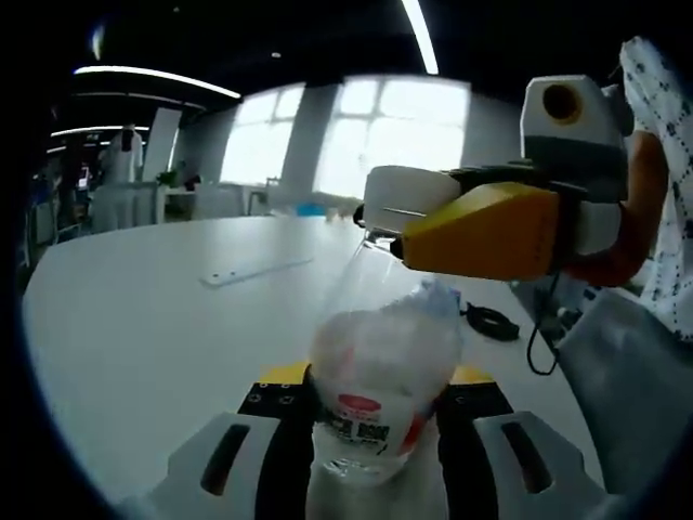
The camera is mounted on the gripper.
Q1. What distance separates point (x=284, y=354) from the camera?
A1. Approx. 22.1 centimetres

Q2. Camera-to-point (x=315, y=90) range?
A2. Approx. 253.1 centimetres

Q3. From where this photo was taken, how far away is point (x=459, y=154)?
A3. Approx. 215.3 centimetres

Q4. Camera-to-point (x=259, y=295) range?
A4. Approx. 32.8 centimetres

